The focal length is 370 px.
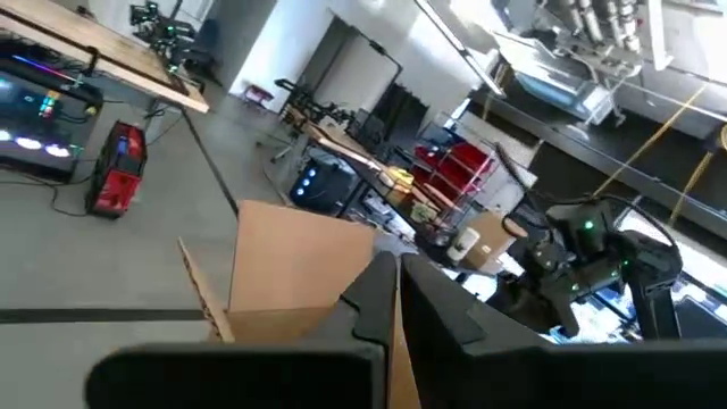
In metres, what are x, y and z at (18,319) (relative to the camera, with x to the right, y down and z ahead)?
(-1.257, 0.403, 1.318)

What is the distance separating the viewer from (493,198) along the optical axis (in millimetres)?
3170

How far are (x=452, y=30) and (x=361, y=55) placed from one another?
4.036ft

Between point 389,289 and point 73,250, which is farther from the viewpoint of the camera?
point 73,250

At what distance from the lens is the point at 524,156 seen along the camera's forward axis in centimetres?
348.2

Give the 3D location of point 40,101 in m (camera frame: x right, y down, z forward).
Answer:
(-1.669, -0.546, 1.863)

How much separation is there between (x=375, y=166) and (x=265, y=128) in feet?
7.474

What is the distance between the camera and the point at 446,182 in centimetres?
336.4

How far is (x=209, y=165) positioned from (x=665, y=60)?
3.774m

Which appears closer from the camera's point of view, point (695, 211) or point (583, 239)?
point (583, 239)

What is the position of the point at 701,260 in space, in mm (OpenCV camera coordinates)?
(2461, 385, 2675)

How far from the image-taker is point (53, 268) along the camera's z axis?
1.580m

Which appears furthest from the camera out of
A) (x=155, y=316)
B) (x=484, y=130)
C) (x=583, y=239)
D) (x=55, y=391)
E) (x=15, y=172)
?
(x=484, y=130)

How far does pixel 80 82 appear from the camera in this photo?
193.7 cm

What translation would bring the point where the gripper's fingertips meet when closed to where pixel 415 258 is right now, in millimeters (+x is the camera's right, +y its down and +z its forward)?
(3, -6, -10)

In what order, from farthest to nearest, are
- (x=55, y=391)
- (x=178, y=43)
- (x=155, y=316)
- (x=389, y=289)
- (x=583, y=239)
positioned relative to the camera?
(x=178, y=43) > (x=155, y=316) > (x=55, y=391) > (x=583, y=239) > (x=389, y=289)

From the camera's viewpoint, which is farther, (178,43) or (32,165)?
(178,43)

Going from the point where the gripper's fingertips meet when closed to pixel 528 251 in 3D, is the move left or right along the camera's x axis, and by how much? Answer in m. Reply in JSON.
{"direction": "right", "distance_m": 0.210}

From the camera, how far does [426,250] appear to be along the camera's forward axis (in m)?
2.593

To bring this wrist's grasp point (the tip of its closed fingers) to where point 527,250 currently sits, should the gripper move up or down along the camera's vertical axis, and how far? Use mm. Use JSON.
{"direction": "down", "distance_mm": 38}

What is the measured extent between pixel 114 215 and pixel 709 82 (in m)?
3.904

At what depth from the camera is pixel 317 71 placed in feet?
16.398

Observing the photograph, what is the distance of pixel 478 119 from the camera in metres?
3.815

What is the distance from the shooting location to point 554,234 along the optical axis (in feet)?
1.657

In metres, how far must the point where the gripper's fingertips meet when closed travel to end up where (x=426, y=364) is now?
0.035

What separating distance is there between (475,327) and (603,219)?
20.22 inches

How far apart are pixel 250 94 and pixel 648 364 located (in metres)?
5.546
